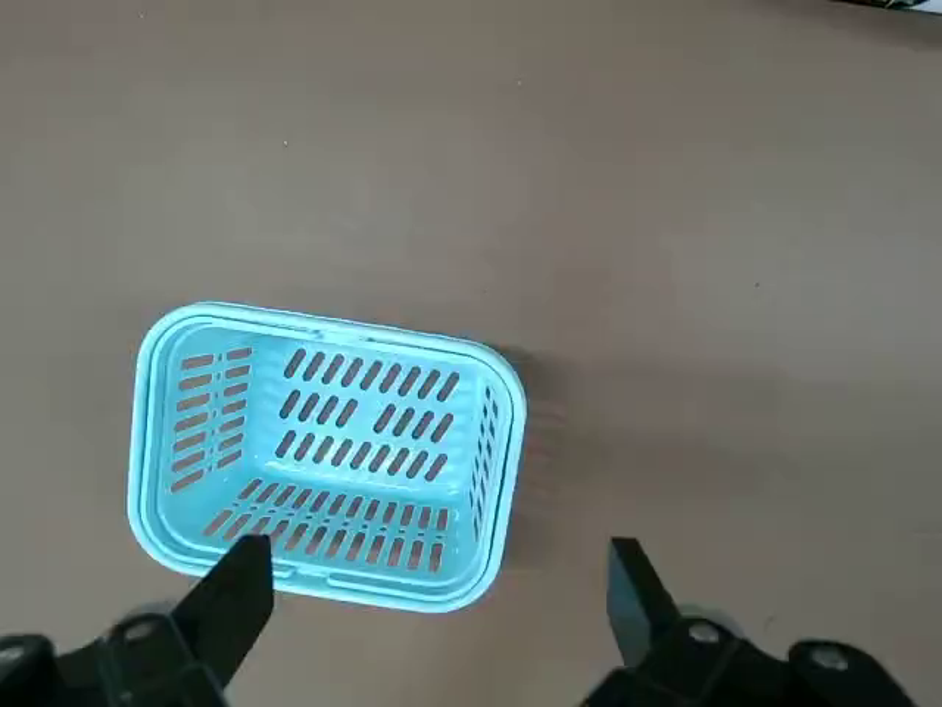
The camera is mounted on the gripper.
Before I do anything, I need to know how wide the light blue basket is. Approx. 32 centimeters
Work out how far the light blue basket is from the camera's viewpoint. Approx. 65 centimeters
